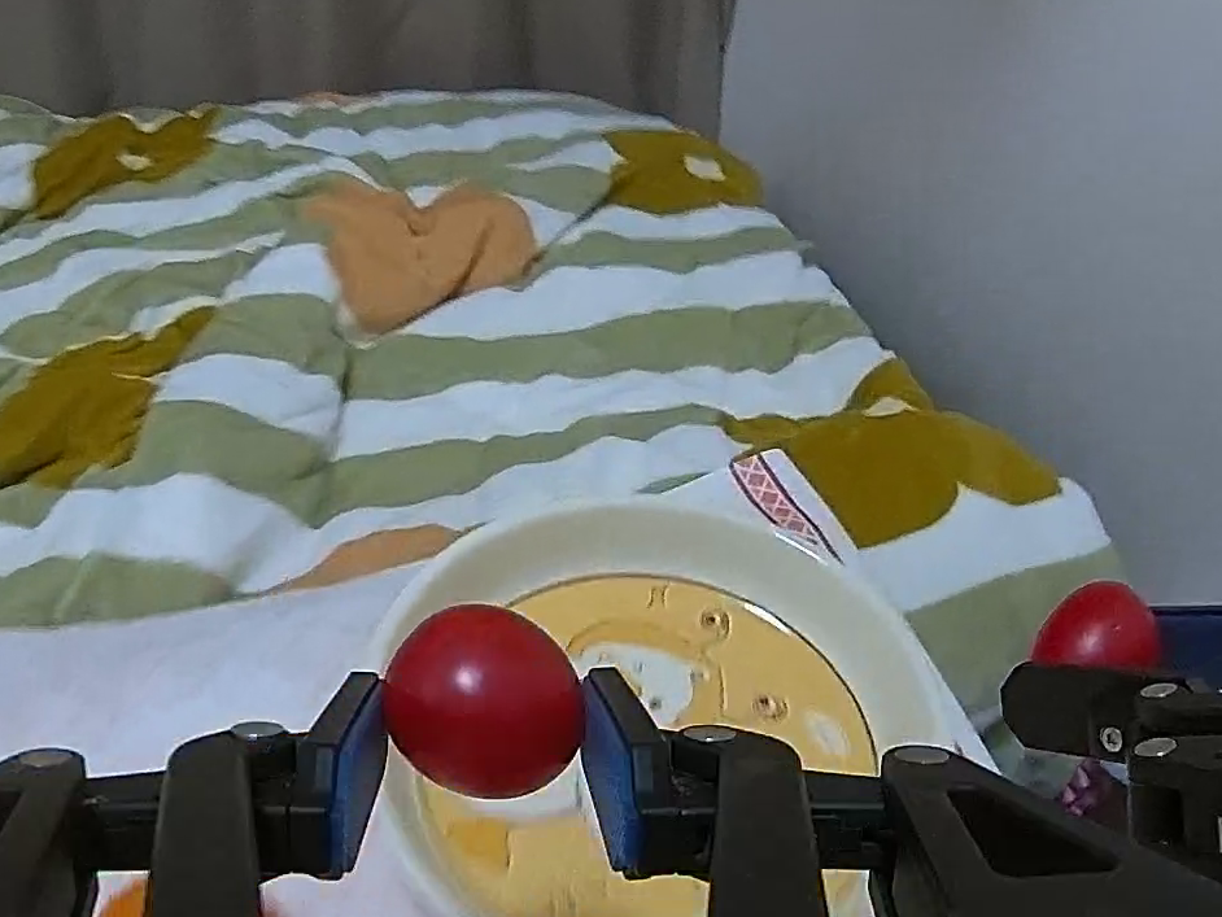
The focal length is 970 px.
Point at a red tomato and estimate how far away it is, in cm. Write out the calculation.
Pixel: (483, 698)
Endpoints: (413, 632), (557, 776)
Span in the image = sqrt((557 - 413)**2 + (776 - 632)**2) = 204 px
True span ~ 3.1 cm
Depth = focal length * true span / span in the image = 970 * 3.1 / 204 = 14.7 cm
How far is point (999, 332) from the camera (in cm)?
87.5
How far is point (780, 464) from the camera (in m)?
0.444
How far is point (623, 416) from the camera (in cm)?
73.0
